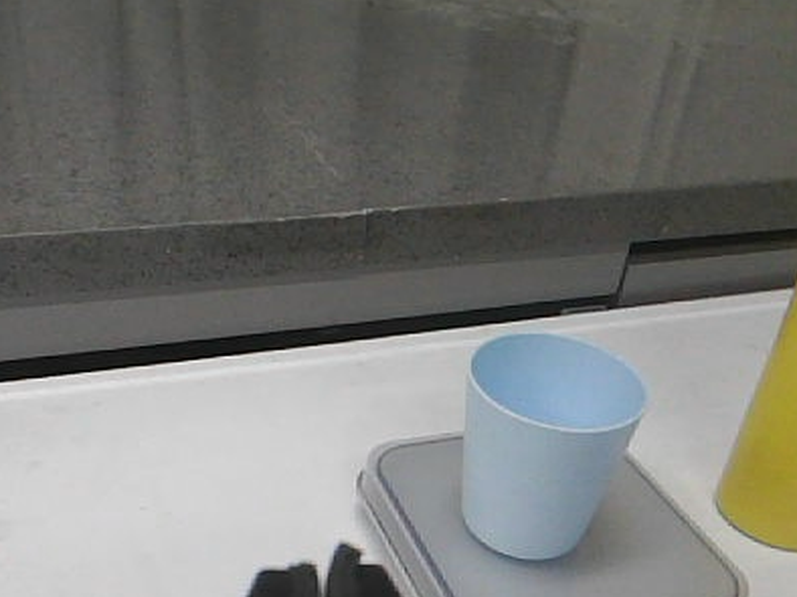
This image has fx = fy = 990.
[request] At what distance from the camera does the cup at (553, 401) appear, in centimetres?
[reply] 45.4 centimetres.
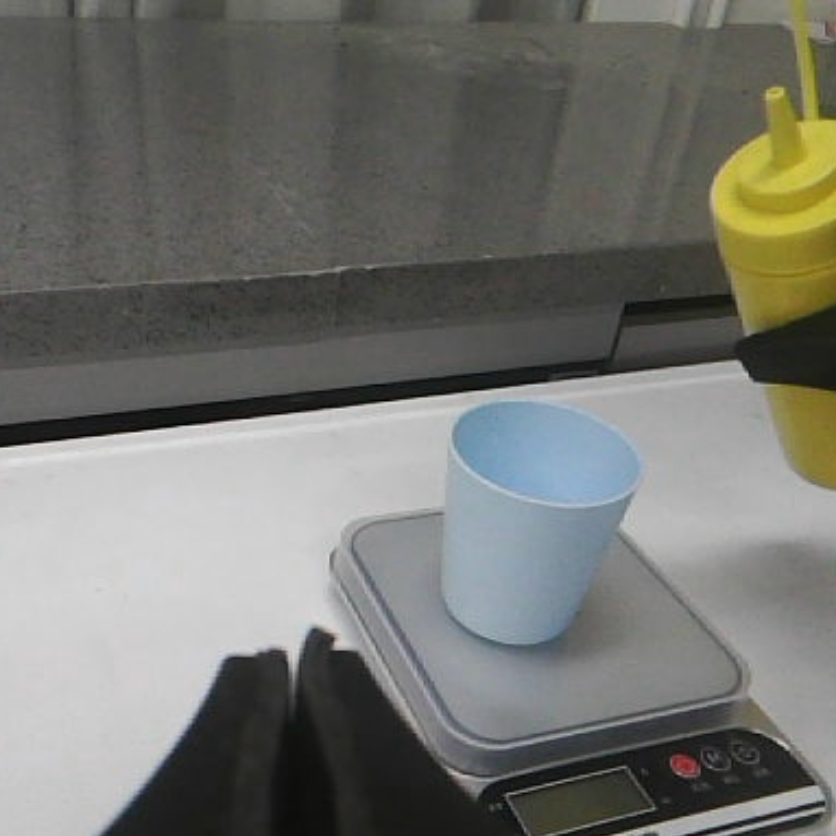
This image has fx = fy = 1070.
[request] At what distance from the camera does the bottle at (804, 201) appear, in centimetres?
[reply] 38.3 centimetres.
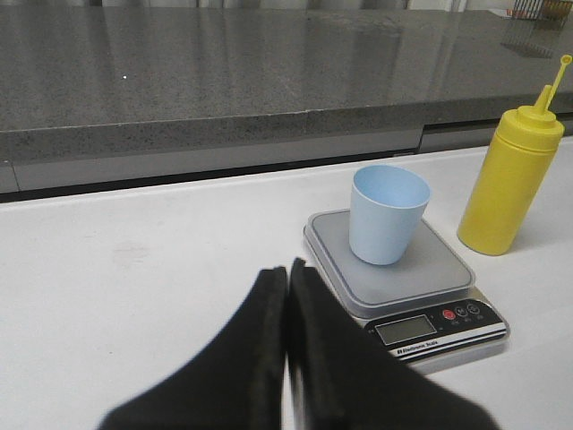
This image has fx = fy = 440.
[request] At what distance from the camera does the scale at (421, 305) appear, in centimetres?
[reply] 42.8 centimetres.
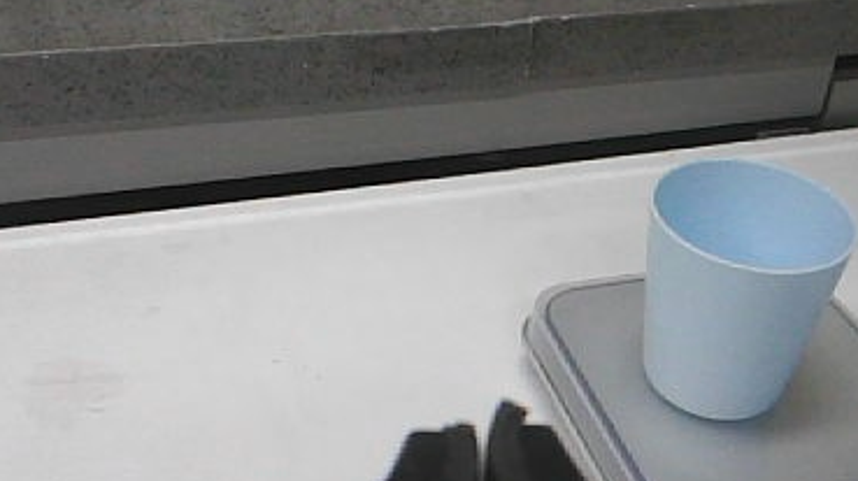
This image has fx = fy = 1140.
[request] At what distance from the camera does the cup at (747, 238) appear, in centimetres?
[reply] 45.3 centimetres.
